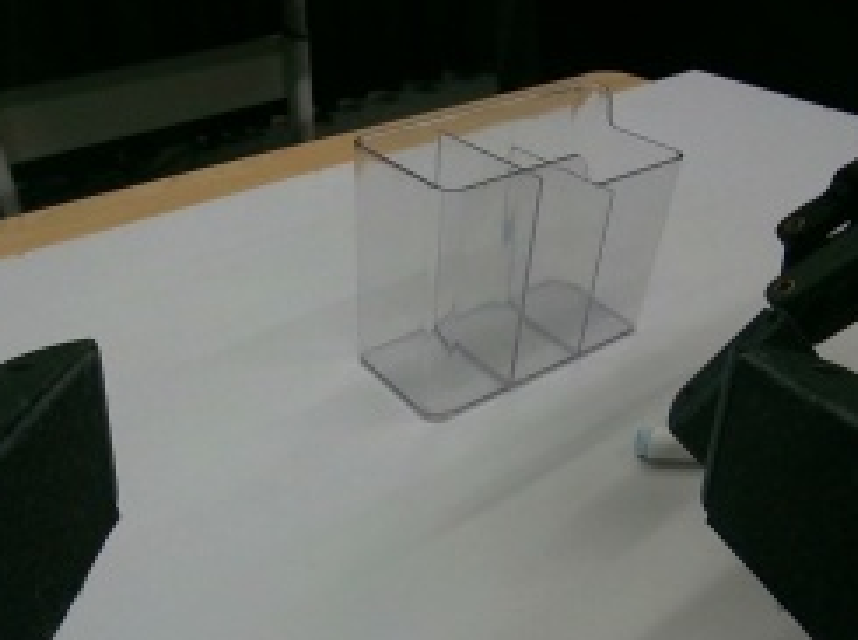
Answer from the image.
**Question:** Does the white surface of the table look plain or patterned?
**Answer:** Plain, with no pattern

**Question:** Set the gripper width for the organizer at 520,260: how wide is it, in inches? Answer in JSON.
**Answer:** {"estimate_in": 5.4}

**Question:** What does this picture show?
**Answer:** A clear plastic container with dividers stands on a white-covered table, with dark gripper fingers at the edges and a small white object partly hidden behind the right one.

